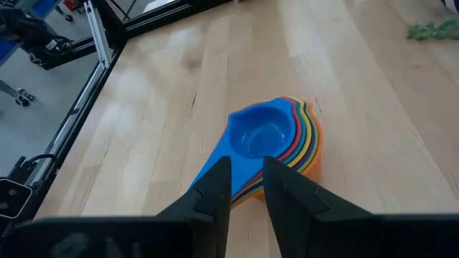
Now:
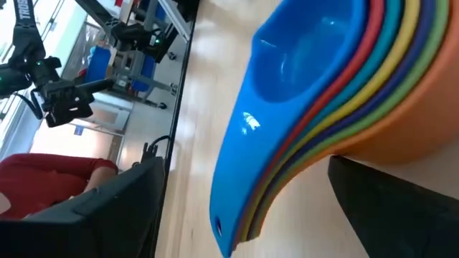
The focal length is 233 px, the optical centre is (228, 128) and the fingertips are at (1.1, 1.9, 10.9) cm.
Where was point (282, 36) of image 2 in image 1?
[247, 123]
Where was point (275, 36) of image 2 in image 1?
[243, 121]
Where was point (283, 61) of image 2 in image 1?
[244, 135]
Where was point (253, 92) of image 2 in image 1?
[231, 148]
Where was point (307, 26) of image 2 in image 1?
[260, 123]
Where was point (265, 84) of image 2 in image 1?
[235, 144]
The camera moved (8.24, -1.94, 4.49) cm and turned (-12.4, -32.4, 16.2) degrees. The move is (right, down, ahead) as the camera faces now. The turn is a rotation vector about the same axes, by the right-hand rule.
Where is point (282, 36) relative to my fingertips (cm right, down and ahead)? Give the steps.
Same point in image 1: (247, 123)
Lens distortion: small
Corrected for the turn = (247, 123) rotated by (12.4, 32.4, -16.2) degrees = (394, 34)
Parallax in x = 394 - 282 = 112 px
Pixels from centre = 394 - 228 = 166 px
Depth = (focal length × move right - pixels from centre × move ahead) / parallax = (233 × 8.24 - 166 × 4.49) / 112 = (1919.92 - 745.34) / 112 = 1174.58 / 112 = 10.5 cm
Right of the camera = (x - centre x) × depth / focal length = (282 - 228) × 10.5 / 233 = 2.4 cm
Down from the camera = (y - centre y) × depth / focal length = (36 - 128) × 10.5 / 233 = -4.1 cm
Offset = (right, down, depth) - fingertips = (2.4, -4.1, 10.5) - (1.1, 1.9, 10.9) = (1.3, -6.0, -0.4) cm
Between the fingers? no
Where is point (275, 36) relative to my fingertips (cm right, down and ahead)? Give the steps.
Same point in image 1: (243, 121)
Lens distortion: small
Corrected for the turn = (243, 121) rotated by (12.4, 32.4, -16.2) degrees = (388, 33)
Parallax in x = 388 - 275 = 113 px
Pixels from centre = 388 - 228 = 160 px
Depth = (focal length × move right - pixels from centre × move ahead) / parallax = (233 × 8.24 - 160 × 4.49) / 113 = (1919.92 - 718.4) / 113 = 1201.52 / 113 = 10.6 cm
Right of the camera = (x - centre x) × depth / focal length = (275 - 228) × 10.6 / 233 = 2.1 cm
Down from the camera = (y - centre y) × depth / focal length = (36 - 128) × 10.6 / 233 = -4.2 cm
Offset = (right, down, depth) - fingertips = (2.1, -4.2, 10.6) - (1.1, 1.9, 10.9) = (1.0, -6.1, -0.3) cm
Between the fingers? no
